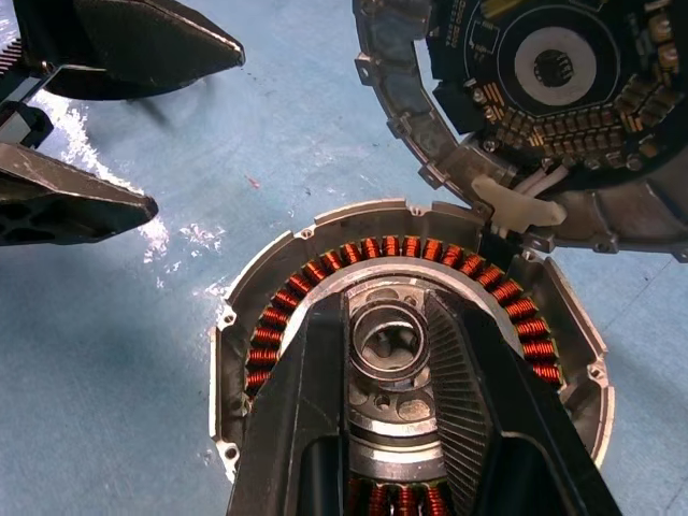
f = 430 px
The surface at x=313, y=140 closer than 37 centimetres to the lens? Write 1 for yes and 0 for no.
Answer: 1
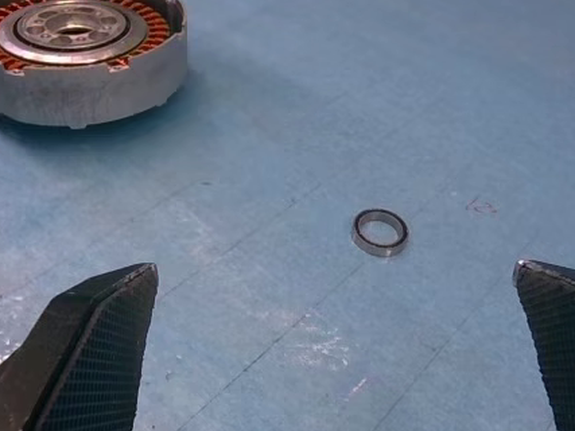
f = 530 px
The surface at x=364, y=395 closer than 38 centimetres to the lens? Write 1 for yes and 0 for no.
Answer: 1
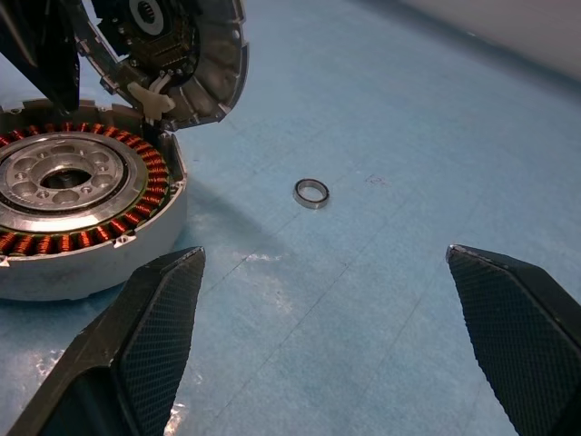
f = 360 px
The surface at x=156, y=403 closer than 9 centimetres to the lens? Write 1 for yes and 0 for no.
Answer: 1
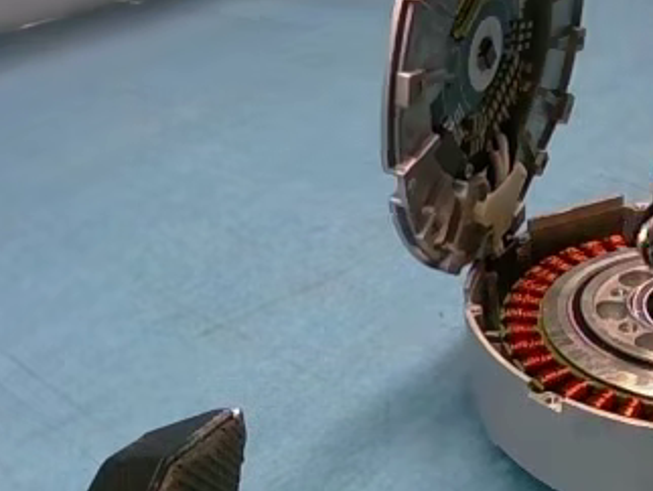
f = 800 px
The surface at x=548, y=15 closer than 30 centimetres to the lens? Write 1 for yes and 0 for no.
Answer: 1
